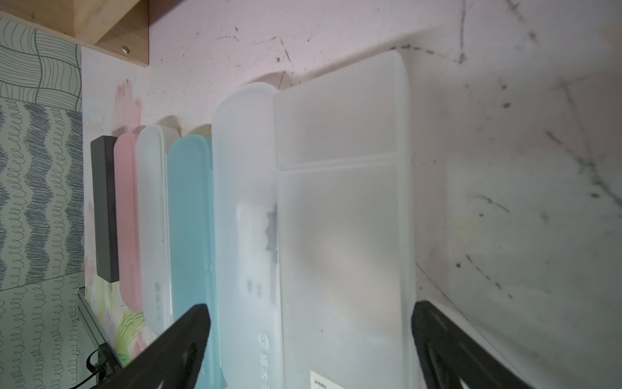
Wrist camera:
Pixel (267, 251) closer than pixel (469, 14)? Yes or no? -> No.
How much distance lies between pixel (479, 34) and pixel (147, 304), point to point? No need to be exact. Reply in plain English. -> Going straight from pixel (479, 34) to pixel (147, 304) covers 14 inches.
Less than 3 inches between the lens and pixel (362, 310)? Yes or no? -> No.
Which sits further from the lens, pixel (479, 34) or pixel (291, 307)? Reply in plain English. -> For pixel (291, 307) versus pixel (479, 34), the deeper object is pixel (291, 307).
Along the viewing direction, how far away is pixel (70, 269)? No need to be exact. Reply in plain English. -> The image puts pixel (70, 269) at a depth of 20 inches.
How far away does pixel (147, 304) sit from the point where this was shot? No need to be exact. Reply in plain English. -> Along the camera's viewing axis, pixel (147, 304) is 10 inches out.
